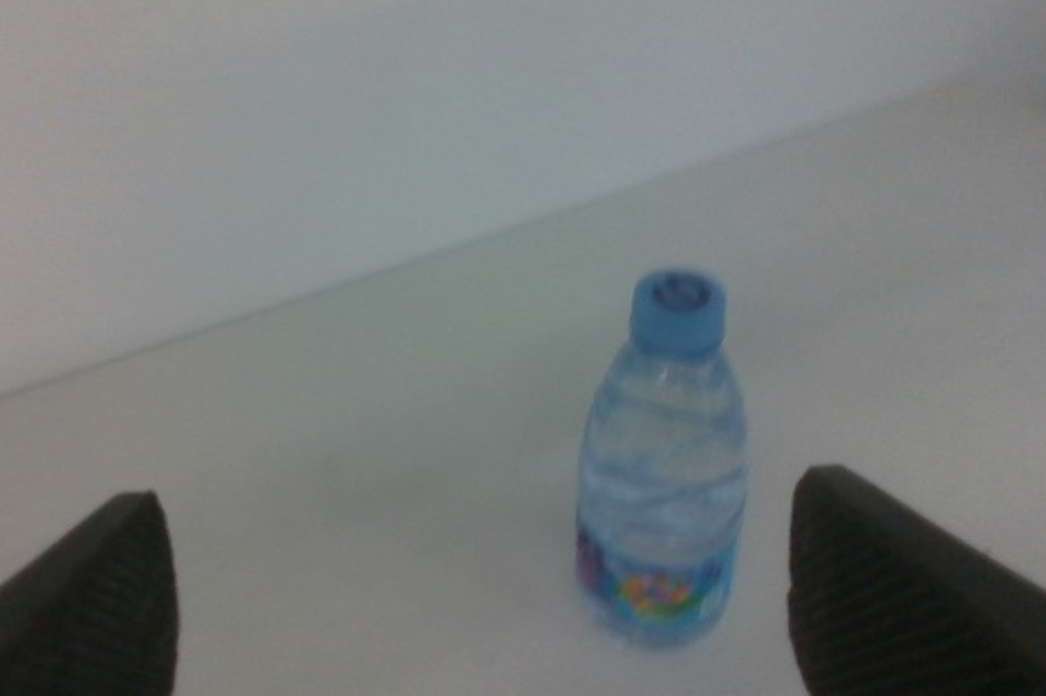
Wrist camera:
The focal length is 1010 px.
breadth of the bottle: 5.9 cm
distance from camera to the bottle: 34.3 cm
